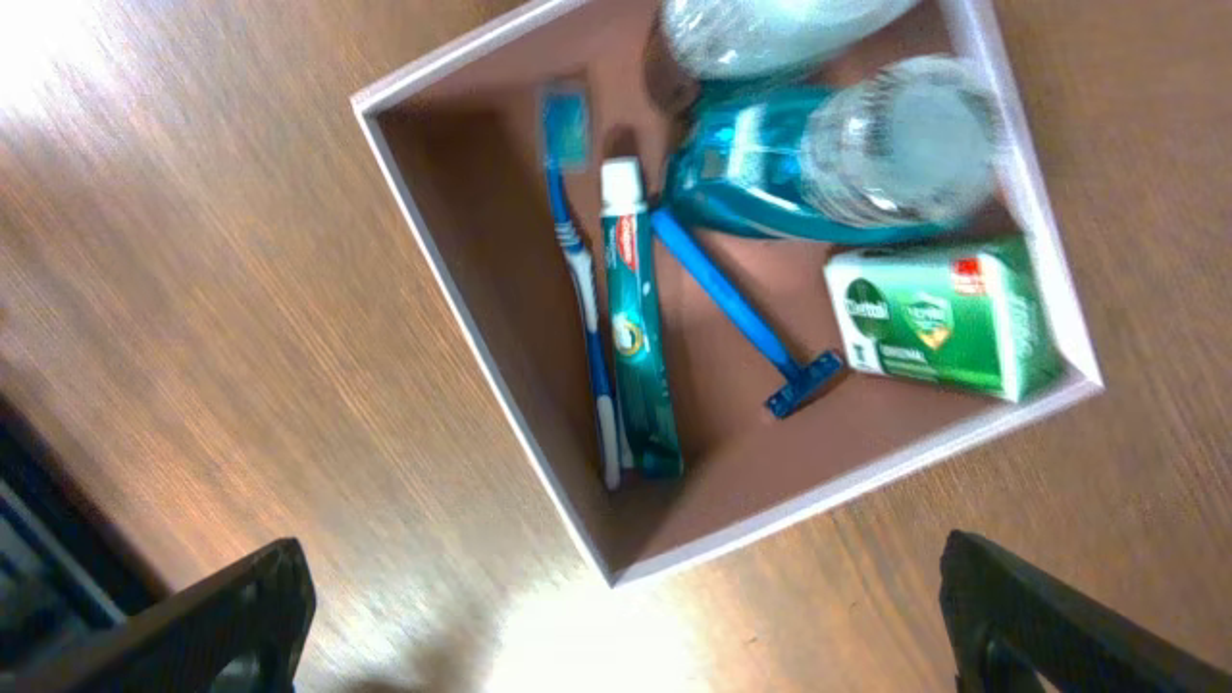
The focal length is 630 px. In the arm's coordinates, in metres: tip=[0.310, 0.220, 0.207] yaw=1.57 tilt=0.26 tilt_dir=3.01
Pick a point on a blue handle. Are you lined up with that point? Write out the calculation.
Blue handle: at (682, 247)
Where the gripper would land: (598, 345)
Error right in the image: about 0.038 m
Error up in the image: about 0.046 m
Image right, in the arm's axes = (cos(yaw), sin(yaw)) = (cos(1.57), sin(1.57)) = (0.001, 1.000)
Image up, in the arm's axes = (-sin(yaw), cos(yaw)) = (-1.000, 0.001)
Move = error right * image right + error up * image up = 0.038 * (0.001, 1.000) + 0.046 * (-1.000, 0.001) = (-0.046, 0.038) m
Goal = tip + move = (0.310, 0.220) + (-0.046, 0.038) = (0.264, 0.258) m
Distance to move = sqrt((-0.046)^2 + 0.038^2) = 0.060 m
Lined up (within 0.02 m)? 0.060 >= 0.02, so no
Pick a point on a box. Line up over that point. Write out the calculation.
Box: at (780, 468)
Where the gripper would land: (598, 345)
Error right in the image: about 0.075 m
Error up in the image: about -0.044 m
Image right, in the arm's axes = (cos(yaw), sin(yaw)) = (cos(1.57), sin(1.57)) = (0.001, 1.000)
Image up, in the arm's axes = (-sin(yaw), cos(yaw)) = (-1.000, 0.001)
Move = error right * image right + error up * image up = 0.075 * (0.001, 1.000) + (-0.044) * (-1.000, 0.001) = (0.044, 0.075) m
Goal = tip + move = (0.310, 0.220) + (0.044, 0.075) = (0.354, 0.295) m
Distance to move = sqrt(0.044^2 + 0.075^2) = 0.087 m
Already lined up (within 0.02 m)? 0.087 >= 0.02, so no
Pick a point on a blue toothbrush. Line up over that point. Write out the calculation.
Blue toothbrush: at (563, 108)
Where the gripper would land: (598, 345)
Error right in the image: about -0.016 m
Error up in the image: about 0.108 m
Image right, in the arm's axes = (cos(yaw), sin(yaw)) = (cos(1.57), sin(1.57)) = (0.001, 1.000)
Image up, in the arm's axes = (-sin(yaw), cos(yaw)) = (-1.000, 0.001)
Move = error right * image right + error up * image up = -0.016 * (0.001, 1.000) + 0.108 * (-1.000, 0.001) = (-0.108, -0.016) m
Goal = tip + move = (0.310, 0.220) + (-0.108, -0.016) = (0.202, 0.204) m
Distance to move = sqrt((-0.108)^2 + (-0.016)^2) = 0.109 m
Already lined up (within 0.02 m)? 0.109 >= 0.02, so no
